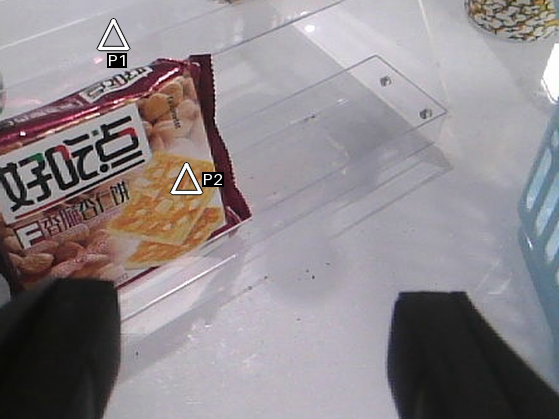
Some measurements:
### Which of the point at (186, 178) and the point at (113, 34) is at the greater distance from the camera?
point at (113, 34)

